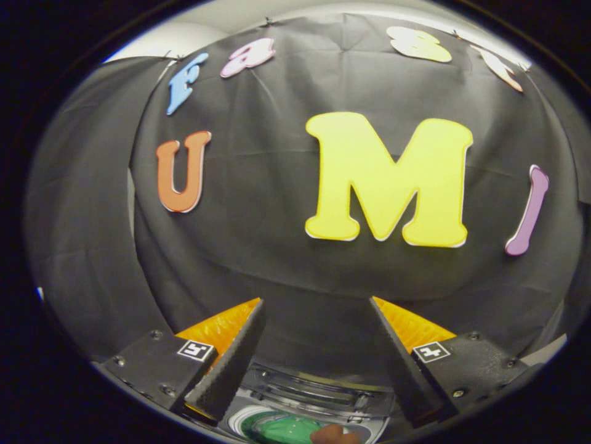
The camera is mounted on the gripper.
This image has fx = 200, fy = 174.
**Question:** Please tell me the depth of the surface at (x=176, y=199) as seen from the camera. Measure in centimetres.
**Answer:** 60.4 cm.

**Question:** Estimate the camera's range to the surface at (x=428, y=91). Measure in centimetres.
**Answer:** 27.8 cm.

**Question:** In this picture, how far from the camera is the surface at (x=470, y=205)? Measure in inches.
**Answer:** 12.4 in.

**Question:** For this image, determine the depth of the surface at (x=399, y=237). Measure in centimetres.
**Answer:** 39.1 cm.

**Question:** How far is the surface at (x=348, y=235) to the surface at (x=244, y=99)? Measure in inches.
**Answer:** 19.5 in.

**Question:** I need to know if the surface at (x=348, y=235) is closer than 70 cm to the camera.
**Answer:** Yes.

